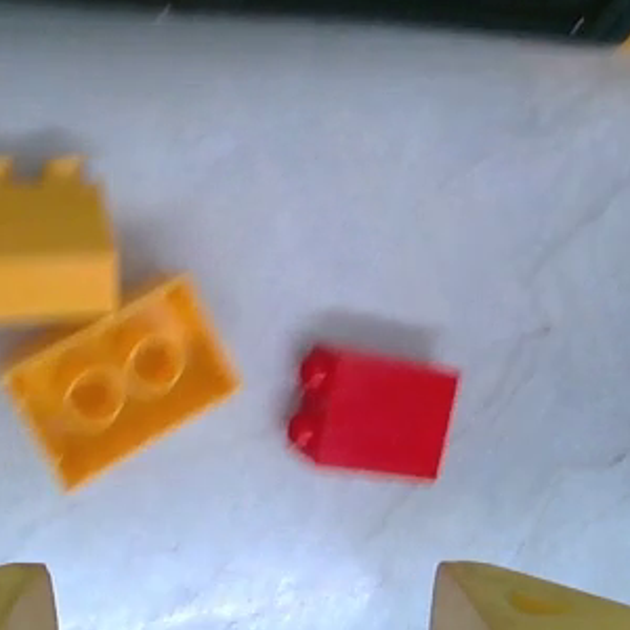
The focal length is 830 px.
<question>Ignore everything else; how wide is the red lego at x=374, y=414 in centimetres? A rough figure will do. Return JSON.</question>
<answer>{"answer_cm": 4}</answer>
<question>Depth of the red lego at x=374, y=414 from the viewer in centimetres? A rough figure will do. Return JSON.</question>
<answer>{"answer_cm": 22}</answer>
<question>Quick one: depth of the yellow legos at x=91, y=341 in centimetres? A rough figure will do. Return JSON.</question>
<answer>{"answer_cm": 19}</answer>
